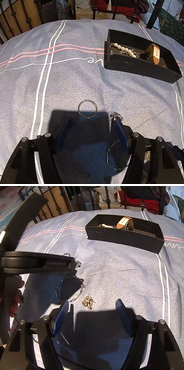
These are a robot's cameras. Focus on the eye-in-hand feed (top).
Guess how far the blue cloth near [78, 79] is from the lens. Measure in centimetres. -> Approximately 14.5 centimetres.
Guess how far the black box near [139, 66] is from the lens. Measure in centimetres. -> Approximately 13.8 centimetres.
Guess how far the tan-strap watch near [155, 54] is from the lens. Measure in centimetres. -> Approximately 12.0 centimetres.
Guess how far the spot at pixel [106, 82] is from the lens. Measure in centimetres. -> Approximately 14.6 centimetres.
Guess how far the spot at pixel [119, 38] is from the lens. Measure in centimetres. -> Approximately 17.6 centimetres.
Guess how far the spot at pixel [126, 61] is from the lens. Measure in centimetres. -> Approximately 13.4 centimetres.
